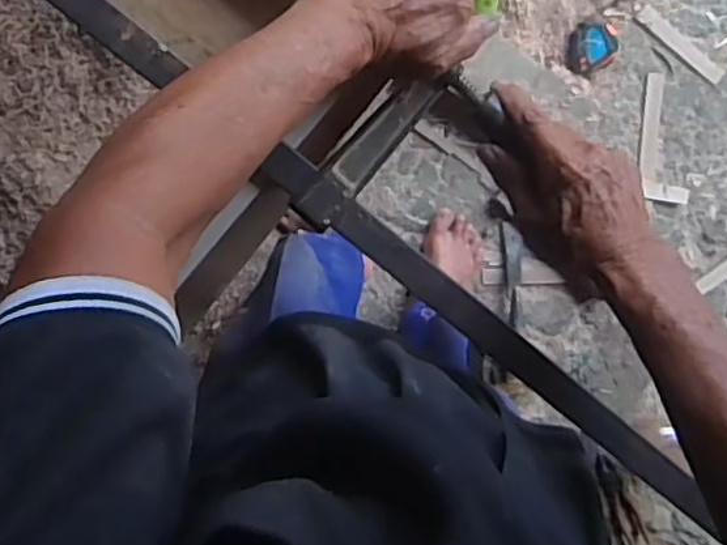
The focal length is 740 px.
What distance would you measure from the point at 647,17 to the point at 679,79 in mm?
119

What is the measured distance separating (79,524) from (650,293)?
1.310 ft

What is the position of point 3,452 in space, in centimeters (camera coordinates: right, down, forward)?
(-12.0, 5.8, 24.8)

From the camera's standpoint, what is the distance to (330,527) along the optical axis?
35.2cm

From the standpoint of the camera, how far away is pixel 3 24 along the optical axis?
3.396ft

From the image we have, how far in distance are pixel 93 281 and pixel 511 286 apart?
1132 mm

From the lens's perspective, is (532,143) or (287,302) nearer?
(532,143)

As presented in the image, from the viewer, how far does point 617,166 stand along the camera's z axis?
536 millimetres

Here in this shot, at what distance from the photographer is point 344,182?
1.783ft

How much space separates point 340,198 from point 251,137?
157mm

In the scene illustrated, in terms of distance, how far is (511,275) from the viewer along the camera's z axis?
4.489 ft

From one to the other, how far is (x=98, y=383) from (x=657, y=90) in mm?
1236

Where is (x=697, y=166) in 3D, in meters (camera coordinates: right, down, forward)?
(0.568, -0.194, 1.330)

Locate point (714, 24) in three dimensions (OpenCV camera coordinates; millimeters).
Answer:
(584, -426, 1261)

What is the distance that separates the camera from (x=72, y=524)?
242mm

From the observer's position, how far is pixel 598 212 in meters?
0.53

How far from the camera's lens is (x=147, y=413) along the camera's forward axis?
0.907ft

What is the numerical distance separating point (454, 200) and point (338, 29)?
2.935 ft

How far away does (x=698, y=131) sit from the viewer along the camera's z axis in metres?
1.31
